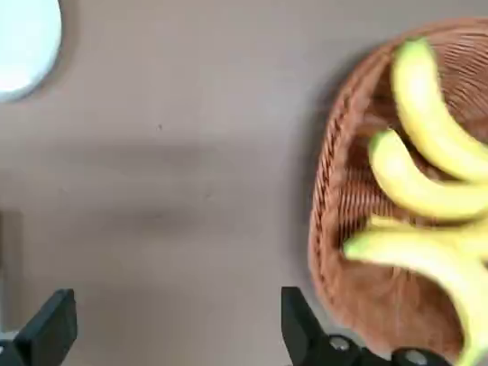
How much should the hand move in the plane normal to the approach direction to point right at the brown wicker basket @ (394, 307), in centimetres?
23.2 to the right; 13.6 down

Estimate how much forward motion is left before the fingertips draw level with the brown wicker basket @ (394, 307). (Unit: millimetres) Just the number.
232

